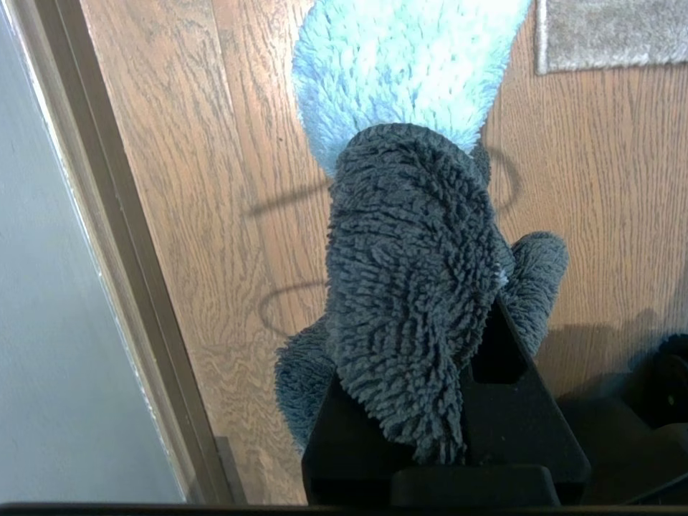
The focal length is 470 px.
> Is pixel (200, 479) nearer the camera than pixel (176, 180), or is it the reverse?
pixel (176, 180)
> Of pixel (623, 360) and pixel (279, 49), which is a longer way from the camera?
pixel (623, 360)
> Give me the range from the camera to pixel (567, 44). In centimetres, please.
40.1
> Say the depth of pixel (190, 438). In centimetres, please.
56.9
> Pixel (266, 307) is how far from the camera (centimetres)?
54.4
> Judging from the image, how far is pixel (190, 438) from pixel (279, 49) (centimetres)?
44.4
